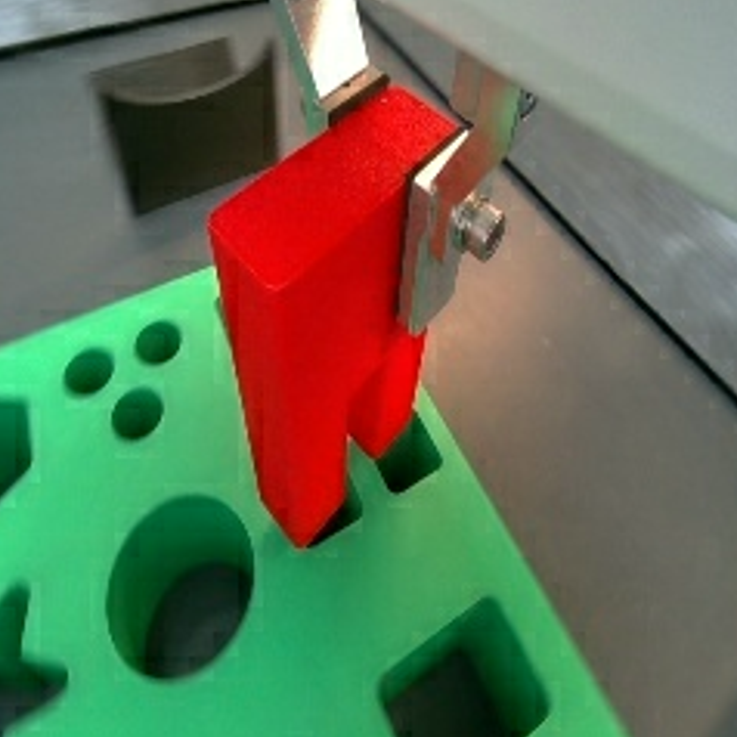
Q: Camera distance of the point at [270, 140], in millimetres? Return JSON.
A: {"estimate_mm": 376}
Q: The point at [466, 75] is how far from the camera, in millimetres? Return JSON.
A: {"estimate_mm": 101}
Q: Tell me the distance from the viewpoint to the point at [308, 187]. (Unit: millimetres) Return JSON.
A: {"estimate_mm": 113}
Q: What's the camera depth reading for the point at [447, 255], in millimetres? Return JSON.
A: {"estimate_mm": 123}
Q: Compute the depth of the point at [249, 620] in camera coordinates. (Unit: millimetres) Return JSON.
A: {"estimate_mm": 170}
